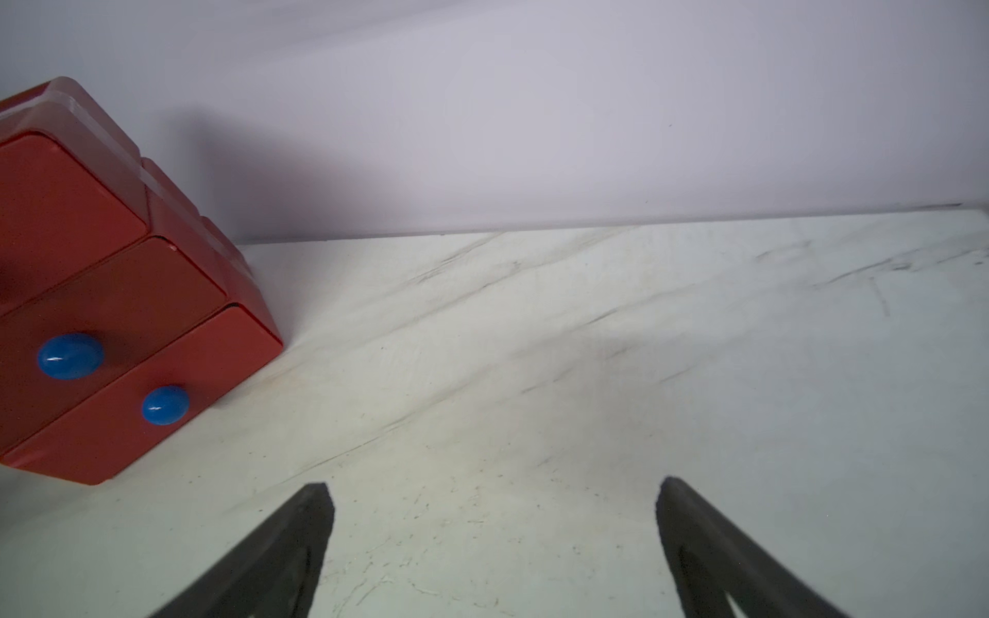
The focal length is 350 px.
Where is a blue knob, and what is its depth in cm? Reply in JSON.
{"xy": [166, 402], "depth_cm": 29.4}
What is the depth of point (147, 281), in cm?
26.2
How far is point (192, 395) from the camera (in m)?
0.32
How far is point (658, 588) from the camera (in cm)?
19.3
